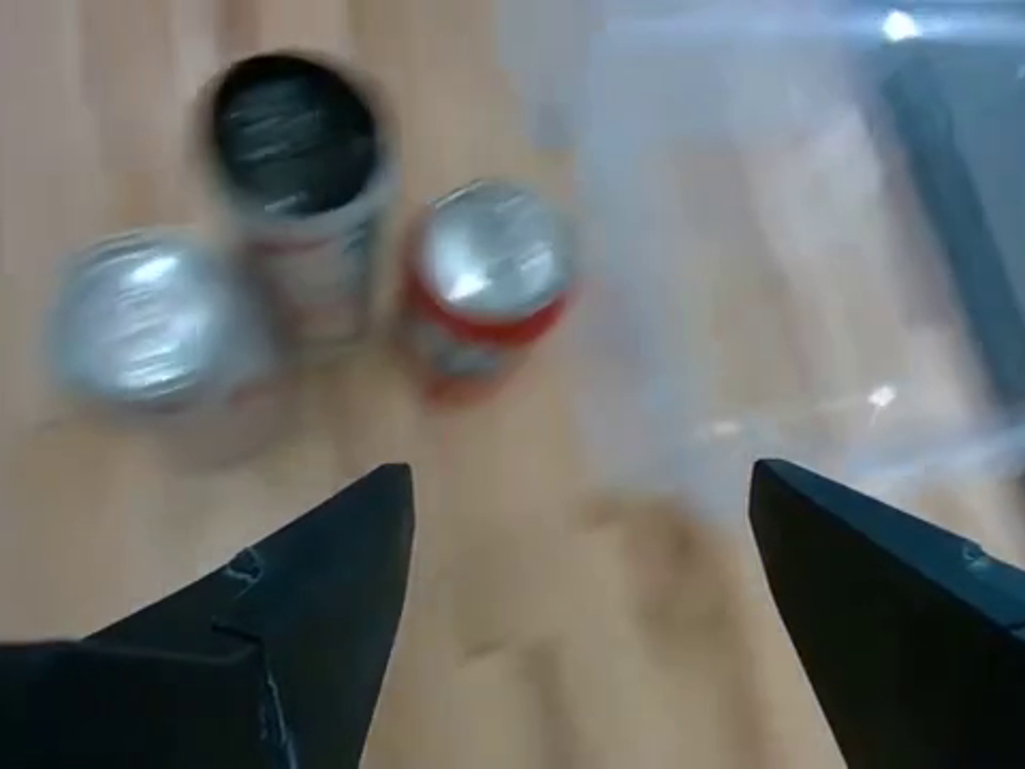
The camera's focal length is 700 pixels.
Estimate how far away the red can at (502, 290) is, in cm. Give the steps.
Physical size ≈ 5.7 cm
Edge pixels: (407, 285), (569, 295)
Size in pixels = sqrt((569 - 407)^2 + (295 - 285)^2) = 162 px
Distance = focal length * physical size / size in pixels = 700 * 5.7 / 162 = 24.6 cm
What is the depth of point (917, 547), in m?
0.074
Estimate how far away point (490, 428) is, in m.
0.351
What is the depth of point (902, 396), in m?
0.423
